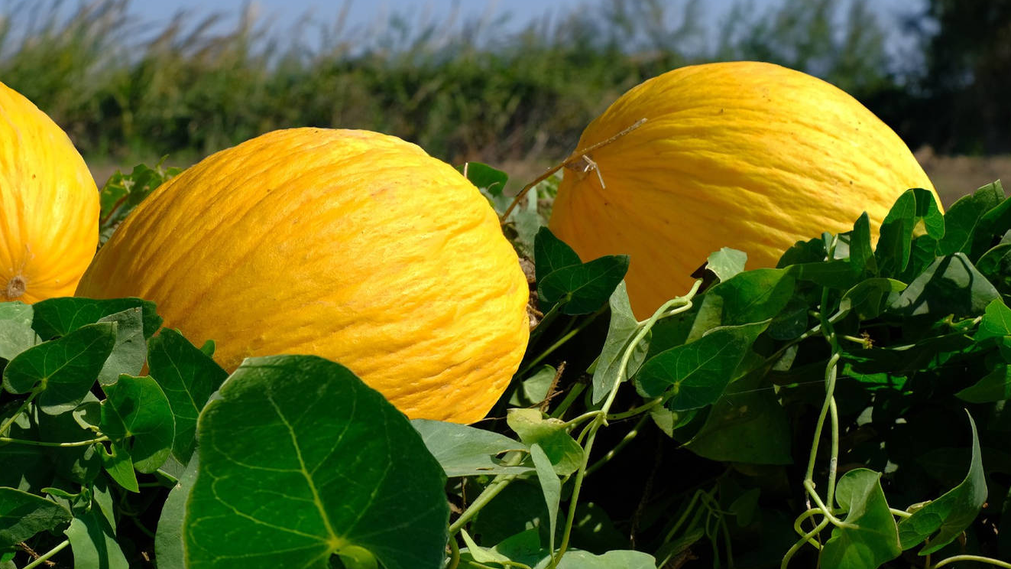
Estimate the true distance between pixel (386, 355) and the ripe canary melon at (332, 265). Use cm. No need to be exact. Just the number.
5

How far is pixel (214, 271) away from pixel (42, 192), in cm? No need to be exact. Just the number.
22

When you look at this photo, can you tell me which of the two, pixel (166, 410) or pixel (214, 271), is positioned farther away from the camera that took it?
pixel (214, 271)

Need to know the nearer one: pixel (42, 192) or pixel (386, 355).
pixel (386, 355)

